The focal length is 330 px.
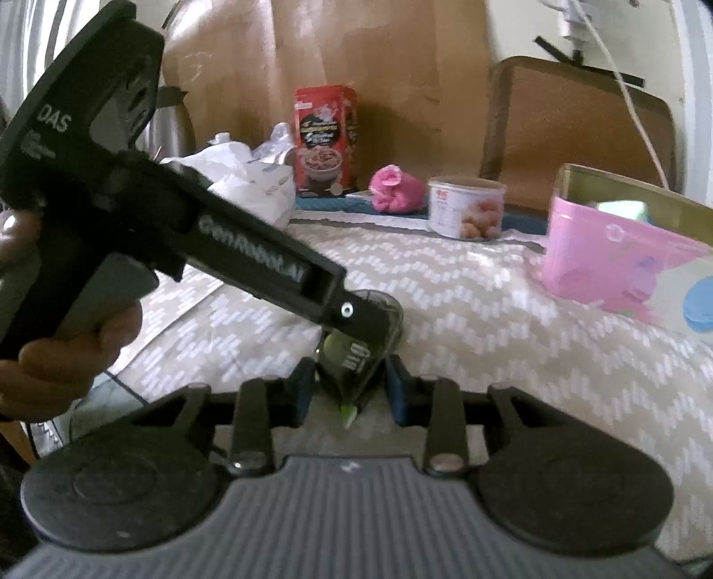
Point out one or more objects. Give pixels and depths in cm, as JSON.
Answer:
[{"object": "correction tape", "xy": [356, 361], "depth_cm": 12.8}]

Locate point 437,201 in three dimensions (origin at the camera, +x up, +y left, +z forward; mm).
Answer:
(85, -91, 322)

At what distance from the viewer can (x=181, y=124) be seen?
1.945 ft

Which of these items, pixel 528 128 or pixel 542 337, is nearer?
pixel 542 337

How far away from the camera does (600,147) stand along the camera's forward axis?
15.17 inches

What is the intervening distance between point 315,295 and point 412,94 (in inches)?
21.29

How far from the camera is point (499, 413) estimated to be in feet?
0.233

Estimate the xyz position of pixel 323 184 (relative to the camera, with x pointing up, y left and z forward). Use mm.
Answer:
(164, 39, 523)

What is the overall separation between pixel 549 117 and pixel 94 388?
2.103ft

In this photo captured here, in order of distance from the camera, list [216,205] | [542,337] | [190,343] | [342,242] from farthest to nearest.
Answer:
[342,242], [190,343], [542,337], [216,205]

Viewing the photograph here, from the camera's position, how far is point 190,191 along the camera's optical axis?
6.9 cm

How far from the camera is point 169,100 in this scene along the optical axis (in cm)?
55.5

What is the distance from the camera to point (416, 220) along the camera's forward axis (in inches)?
14.88

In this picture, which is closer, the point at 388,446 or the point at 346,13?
the point at 388,446

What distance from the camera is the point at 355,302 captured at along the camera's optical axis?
108 mm

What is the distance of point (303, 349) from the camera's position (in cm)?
18.5

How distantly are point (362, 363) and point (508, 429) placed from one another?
2.77 inches

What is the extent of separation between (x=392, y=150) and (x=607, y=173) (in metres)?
0.375
